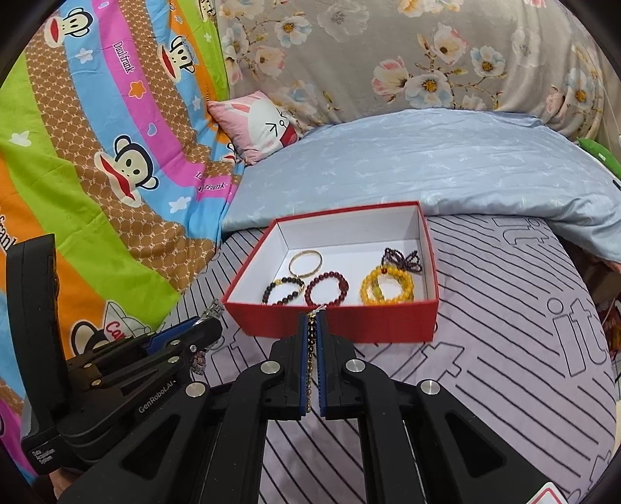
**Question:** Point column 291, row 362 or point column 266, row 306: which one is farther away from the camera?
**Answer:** point column 266, row 306

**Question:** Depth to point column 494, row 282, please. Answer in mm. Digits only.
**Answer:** 232

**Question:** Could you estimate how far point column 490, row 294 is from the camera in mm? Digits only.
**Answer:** 224

